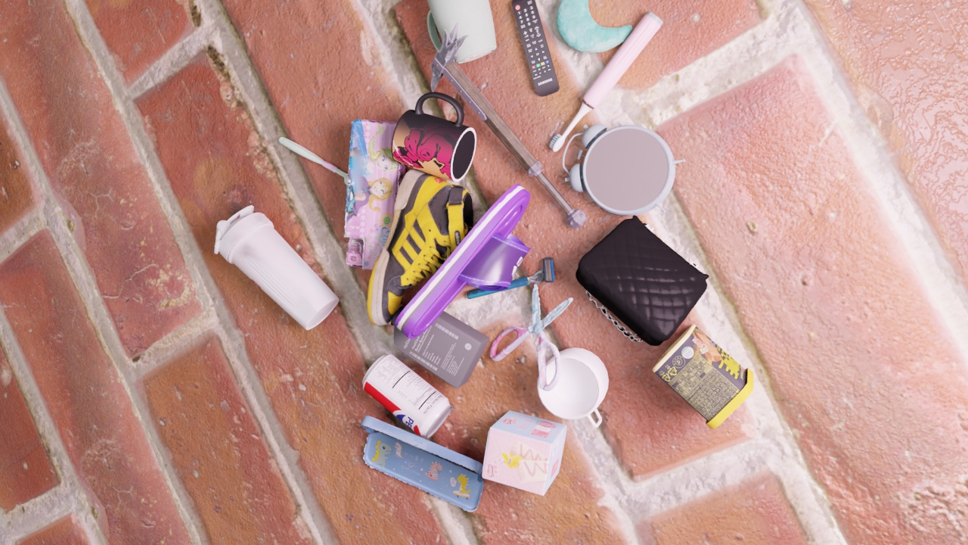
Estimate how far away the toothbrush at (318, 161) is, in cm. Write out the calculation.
Edge pixels: (279, 137), (351, 182)
Real span across the line of sight ~ 13.6 cm
Span in pixels = sqrt((351 - 279)**2 + (182 - 137)**2) = 85 px
Focal length ~ 690 px
Depth = focal length * real span / span in pixels = 690 * 13.6 / 85 = 110.4 cm
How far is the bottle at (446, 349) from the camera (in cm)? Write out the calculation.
Edge pixels: (394, 327), (472, 373)
Real span across the line of sight ~ 13.8 cm
Span in pixels = sqrt((472 - 394)**2 + (373 - 327)**2) = 91 px
Depth = focal length * real span / span in pixels = 690 * 13.8 / 91 = 104.6 cm
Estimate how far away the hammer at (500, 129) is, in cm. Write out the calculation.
Edge pixels: (443, 36), (574, 228)
Real span across the line of sight ~ 33.0 cm
Span in pixels = sqrt((574 - 443)**2 + (228 - 36)**2) = 232 px
Depth = focal length * real span / span in pixels = 690 * 33.0 / 232 = 98.1 cm
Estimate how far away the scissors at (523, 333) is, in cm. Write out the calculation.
Edge pixels: (572, 298), (538, 387)
Real span across the line of sight ~ 13.5 cm
Span in pixels = sqrt((572 - 538)**2 + (387 - 298)**2) = 95 px
Depth = focal length * real span / span in pixels = 690 * 13.5 / 95 = 98.1 cm
